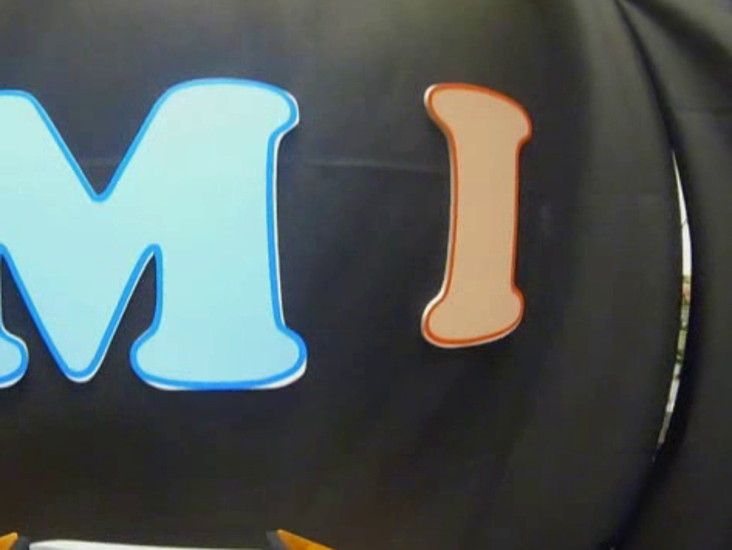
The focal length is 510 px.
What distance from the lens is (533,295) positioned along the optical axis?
0.563 metres

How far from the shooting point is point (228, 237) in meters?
0.382

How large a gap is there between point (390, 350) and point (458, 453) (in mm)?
190

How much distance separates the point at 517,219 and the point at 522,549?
1.624 feet

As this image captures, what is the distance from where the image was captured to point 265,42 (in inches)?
16.47

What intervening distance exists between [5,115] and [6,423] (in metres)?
0.319

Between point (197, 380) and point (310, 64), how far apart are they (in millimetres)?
343

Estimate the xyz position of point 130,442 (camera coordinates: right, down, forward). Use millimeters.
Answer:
(-197, 167, 368)

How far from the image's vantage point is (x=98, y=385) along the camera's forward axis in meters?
0.348

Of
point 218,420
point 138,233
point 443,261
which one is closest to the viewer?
point 138,233

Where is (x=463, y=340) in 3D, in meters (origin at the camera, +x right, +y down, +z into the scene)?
(0.107, 0.072, 0.514)

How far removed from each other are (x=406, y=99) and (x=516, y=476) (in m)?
0.518

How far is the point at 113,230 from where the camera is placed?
0.346 metres

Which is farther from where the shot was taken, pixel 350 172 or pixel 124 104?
pixel 350 172

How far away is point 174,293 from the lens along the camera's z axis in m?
0.363

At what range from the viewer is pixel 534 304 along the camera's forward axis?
1.858 feet

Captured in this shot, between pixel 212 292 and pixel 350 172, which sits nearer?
pixel 212 292

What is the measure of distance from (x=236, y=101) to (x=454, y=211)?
234 millimetres

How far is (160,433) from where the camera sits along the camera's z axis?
14.87 inches

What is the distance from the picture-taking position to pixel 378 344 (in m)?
0.465

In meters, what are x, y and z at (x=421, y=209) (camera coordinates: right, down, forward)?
(0.057, -0.069, 0.470)

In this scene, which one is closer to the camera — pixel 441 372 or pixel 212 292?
pixel 212 292

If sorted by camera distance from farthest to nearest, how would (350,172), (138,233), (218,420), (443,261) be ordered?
1. (443,261)
2. (350,172)
3. (218,420)
4. (138,233)
